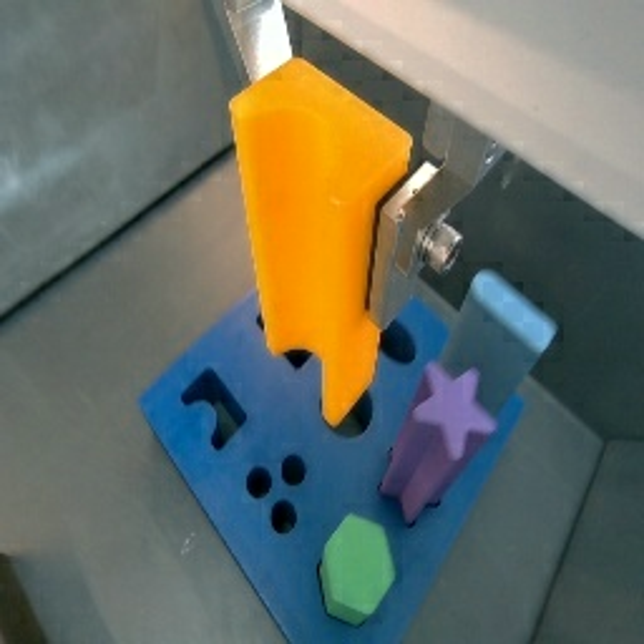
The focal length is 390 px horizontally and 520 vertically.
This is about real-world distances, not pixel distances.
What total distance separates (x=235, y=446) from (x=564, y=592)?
0.880 feet

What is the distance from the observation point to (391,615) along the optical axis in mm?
256

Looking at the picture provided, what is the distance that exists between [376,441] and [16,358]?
1.145ft

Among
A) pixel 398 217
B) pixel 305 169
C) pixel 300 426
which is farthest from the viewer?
pixel 300 426

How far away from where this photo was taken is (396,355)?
38.7cm

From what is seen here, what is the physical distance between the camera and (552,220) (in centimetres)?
33.1

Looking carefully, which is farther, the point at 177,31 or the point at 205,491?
the point at 177,31

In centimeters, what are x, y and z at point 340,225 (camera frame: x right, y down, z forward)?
(0.7, -2.0, 10.8)

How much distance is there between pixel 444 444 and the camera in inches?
8.19

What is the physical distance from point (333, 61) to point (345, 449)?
30.4cm

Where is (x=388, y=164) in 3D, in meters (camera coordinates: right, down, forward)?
(0.020, -0.033, 0.109)

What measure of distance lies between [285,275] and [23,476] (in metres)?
0.32

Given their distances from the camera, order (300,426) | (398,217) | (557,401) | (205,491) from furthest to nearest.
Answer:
(557,401) > (300,426) > (205,491) > (398,217)

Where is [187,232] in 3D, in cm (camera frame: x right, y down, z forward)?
(-14.9, -7.9, 45.9)

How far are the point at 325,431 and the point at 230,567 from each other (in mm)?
111

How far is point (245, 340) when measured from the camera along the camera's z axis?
0.34 metres

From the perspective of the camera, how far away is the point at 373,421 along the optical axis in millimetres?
316

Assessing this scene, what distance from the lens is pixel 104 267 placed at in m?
0.43

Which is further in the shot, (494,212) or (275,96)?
(494,212)

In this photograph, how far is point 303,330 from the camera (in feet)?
0.57

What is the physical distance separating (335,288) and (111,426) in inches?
12.20

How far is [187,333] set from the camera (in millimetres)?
400
